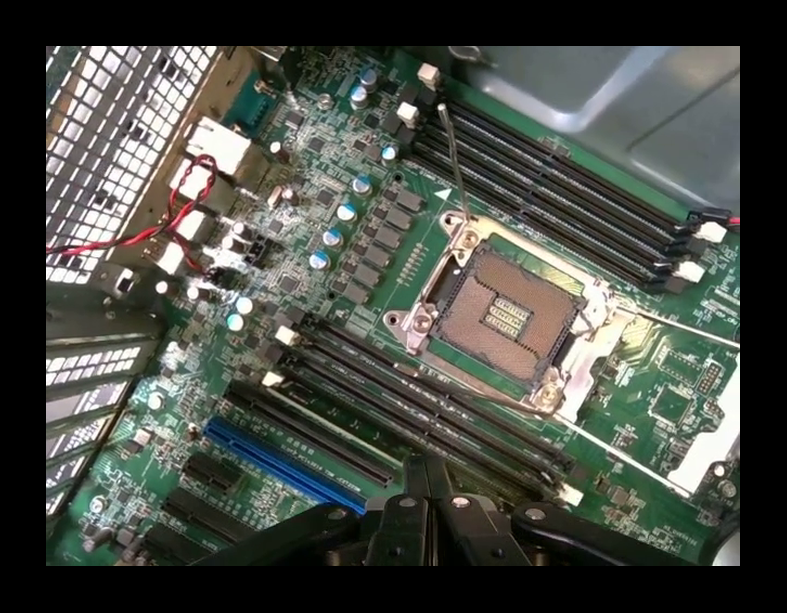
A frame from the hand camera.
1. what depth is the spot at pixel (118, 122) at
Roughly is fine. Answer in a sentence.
The distance between the camera and the spot at pixel (118, 122) comes out to 147 mm.
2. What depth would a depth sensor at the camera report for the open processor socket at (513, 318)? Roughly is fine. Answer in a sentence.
The distance between the lens and the open processor socket at (513, 318) is 208 mm.
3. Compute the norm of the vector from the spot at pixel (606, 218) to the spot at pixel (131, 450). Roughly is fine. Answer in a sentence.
The Euclidean distance from the spot at pixel (606, 218) to the spot at pixel (131, 450) measures 258 mm.
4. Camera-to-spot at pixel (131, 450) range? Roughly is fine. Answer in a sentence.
The depth of the spot at pixel (131, 450) is 209 mm.
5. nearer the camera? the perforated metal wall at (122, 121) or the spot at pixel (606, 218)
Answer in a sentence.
In the depth comparison of the perforated metal wall at (122, 121) and the spot at pixel (606, 218), the closer one is the perforated metal wall at (122, 121).
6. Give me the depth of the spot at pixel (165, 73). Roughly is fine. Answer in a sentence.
The image puts the spot at pixel (165, 73) at a depth of 155 mm.
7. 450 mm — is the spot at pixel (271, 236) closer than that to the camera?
Yes.
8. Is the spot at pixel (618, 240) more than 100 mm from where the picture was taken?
Yes.
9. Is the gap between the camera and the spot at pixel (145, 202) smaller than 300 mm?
Yes.
